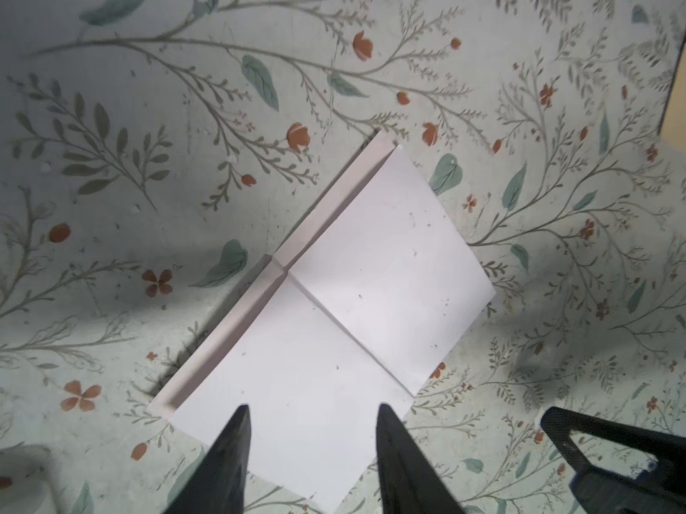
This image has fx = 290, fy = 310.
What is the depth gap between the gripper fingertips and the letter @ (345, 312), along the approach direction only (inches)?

About 2.7 in

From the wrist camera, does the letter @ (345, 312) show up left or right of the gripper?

Right

